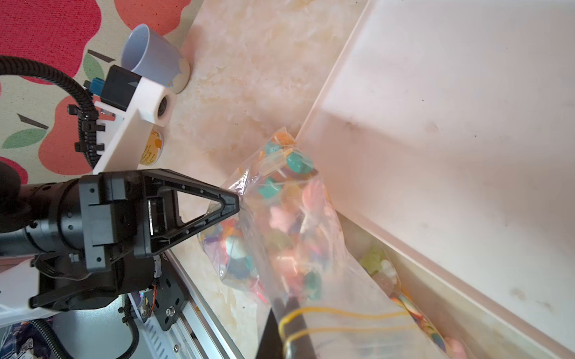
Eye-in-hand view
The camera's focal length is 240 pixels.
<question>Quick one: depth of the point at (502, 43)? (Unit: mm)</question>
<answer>235 millimeters</answer>
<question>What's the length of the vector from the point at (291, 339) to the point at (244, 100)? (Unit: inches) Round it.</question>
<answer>14 inches</answer>
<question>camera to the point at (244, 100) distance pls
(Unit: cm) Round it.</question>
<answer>39 centimeters</answer>
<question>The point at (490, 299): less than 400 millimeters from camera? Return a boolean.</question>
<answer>True</answer>
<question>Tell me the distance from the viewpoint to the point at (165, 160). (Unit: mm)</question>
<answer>460 millimeters</answer>
